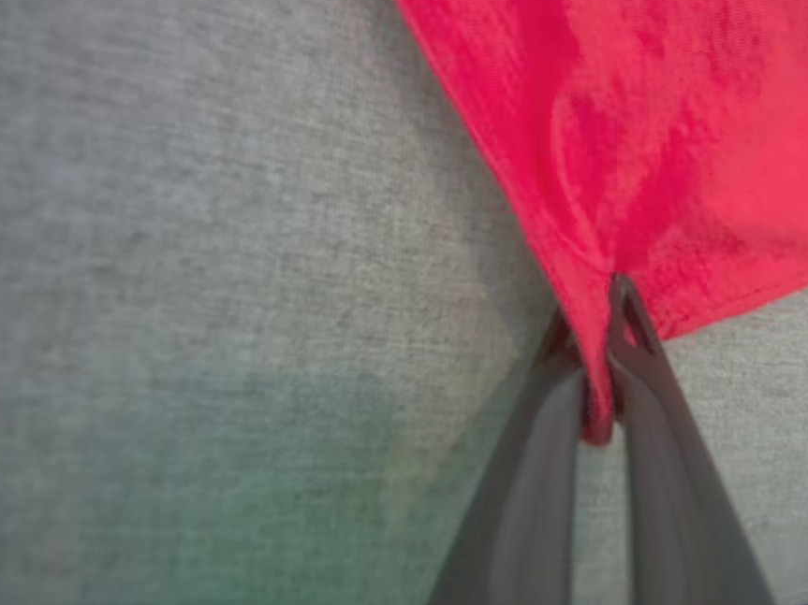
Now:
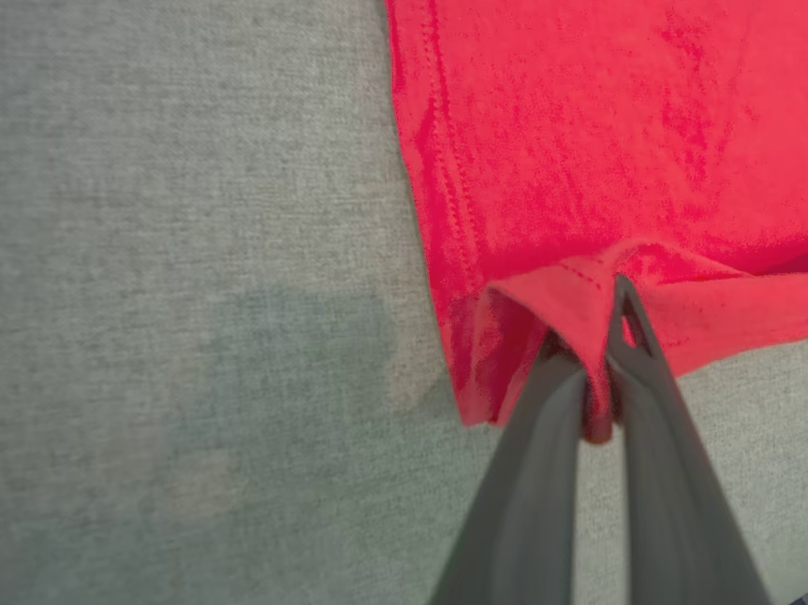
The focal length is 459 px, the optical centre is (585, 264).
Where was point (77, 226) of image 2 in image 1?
out of view
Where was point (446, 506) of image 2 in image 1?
[321, 6]
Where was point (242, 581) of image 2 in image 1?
out of view
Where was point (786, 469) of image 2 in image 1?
out of view
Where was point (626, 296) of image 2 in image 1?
on the gripper
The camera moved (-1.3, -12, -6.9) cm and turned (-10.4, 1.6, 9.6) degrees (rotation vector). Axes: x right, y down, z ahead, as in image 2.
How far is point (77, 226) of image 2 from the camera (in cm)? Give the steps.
Match in image 1: out of view, so can't triangulate
Depth by eye ≈ 9.9 cm
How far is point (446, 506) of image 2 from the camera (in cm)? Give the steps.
Match in image 1: (321, 6)
Lens distortion: small
Without the rotation = (321, 6) rotated by (10.4, -1.6, -9.6) degrees = (216, -65)
Shift in y = -65 - 506 = -571 px
Pixels from centre = -65 - 264 = -329 px
Depth = (focal length * move down - pixels from centre * move ahead) / shift = (459 * (-12) - (-329) * (-6.9)) / (-571) = (-5508 - 2270.1) / (-571) = -7778.1 / (-571) = 13.6 cm
